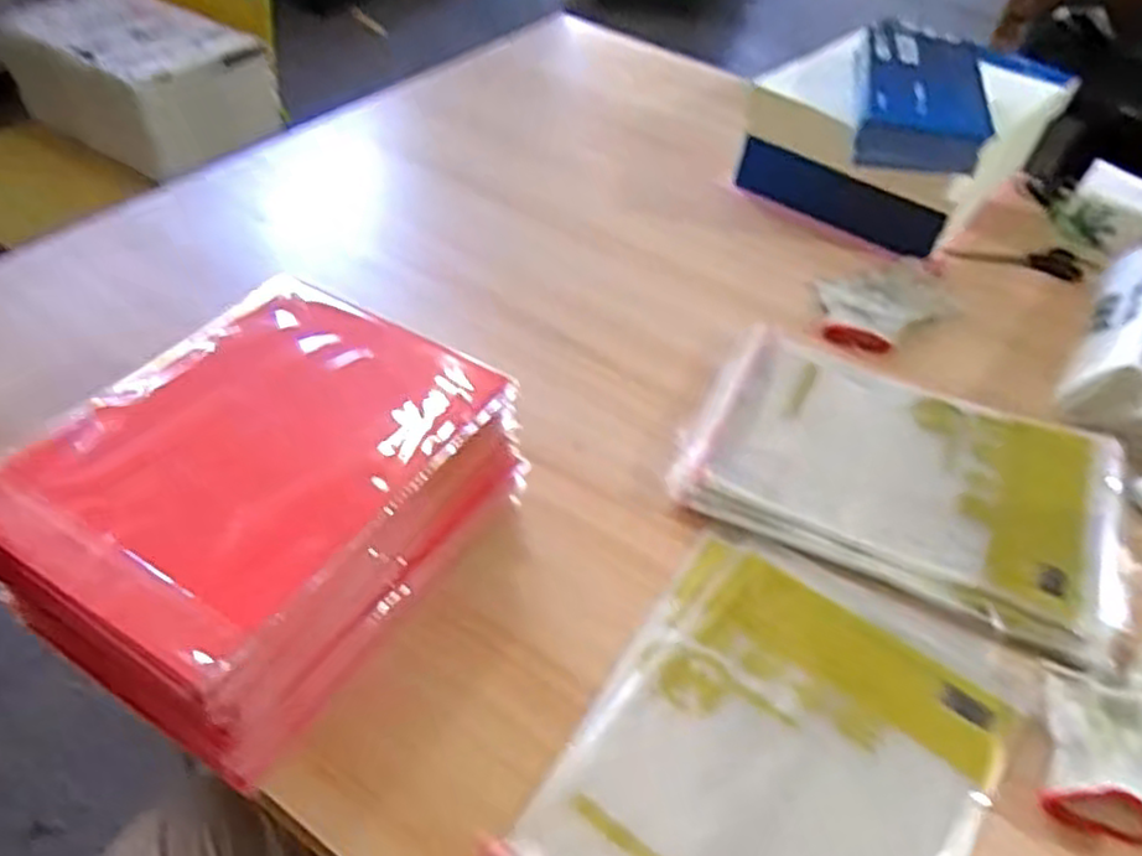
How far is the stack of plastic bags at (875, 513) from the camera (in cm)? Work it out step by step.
Edge pixels: (683, 431), (1131, 614)
Actual span across the view ≈ 41.3 cm
Span in pixels = √((1131 - 683)² + (614 - 431)²) = 484 px
Focal length ≈ 860 px
Depth = focal length · actual span / span in pixels = 860 · 41.3 / 484 = 73.4 cm
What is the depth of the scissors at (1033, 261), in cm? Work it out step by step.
Edge pixels: (946, 250), (1085, 278)
Actual span across the view ≈ 16.5 cm
Span in pixels = √((1085 - 946)² + (278 - 250)²) = 142 px
Depth = focal length · actual span / span in pixels = 860 · 16.5 / 142 = 99.9 cm
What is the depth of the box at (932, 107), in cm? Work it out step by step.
Edge pixels: (920, 29), (920, 173)
Actual span across the view ≈ 16.1 cm
Span in pixels = 173 - 29 = 144 px
Depth = focal length · actual span / span in pixels = 860 · 16.1 / 144 = 96.2 cm
